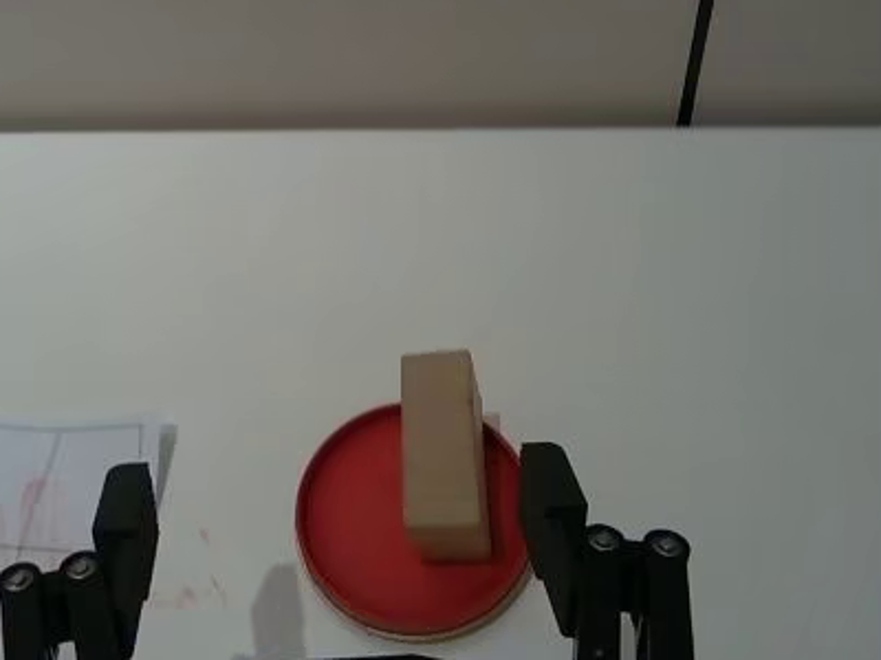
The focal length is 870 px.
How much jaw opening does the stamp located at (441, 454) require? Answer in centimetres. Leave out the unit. 2.2
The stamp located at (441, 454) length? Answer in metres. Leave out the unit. 0.058
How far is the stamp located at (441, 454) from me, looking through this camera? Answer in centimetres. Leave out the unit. 23.2
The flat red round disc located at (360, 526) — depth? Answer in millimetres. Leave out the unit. 255
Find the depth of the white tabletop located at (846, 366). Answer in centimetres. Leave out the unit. 26.6
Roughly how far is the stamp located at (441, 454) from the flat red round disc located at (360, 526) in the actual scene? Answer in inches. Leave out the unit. 1.6
